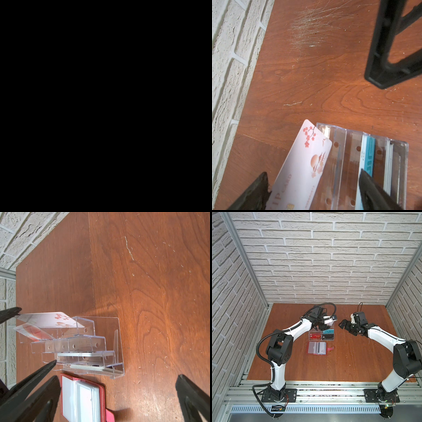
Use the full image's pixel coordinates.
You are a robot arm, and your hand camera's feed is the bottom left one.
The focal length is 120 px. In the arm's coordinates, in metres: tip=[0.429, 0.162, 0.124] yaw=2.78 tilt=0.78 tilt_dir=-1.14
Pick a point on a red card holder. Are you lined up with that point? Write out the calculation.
Red card holder: at (102, 397)
Spot straight below the gripper: (157, 351)
Error right in the picture ≈ -0.110 m
Error up in the picture ≈ -0.102 m
Picture right, in the arm's axes = (cos(yaw), sin(yaw)) = (cos(2.78), sin(2.78)) = (-0.935, 0.354)
Picture up, in the arm's axes = (-sin(yaw), cos(yaw)) = (-0.354, -0.935)
Move = error right · picture right + error up · picture up = -0.110 · (-0.935, 0.354) + (-0.102) · (-0.354, -0.935) = (0.139, 0.056) m
New position = tip + move = (0.429, 0.162) + (0.139, 0.056) = (0.568, 0.218) m
Distance to move = √(0.139² + 0.056²) = 0.150 m
Lined up (within 0.02 m)? 0.150 ≥ 0.02, so no
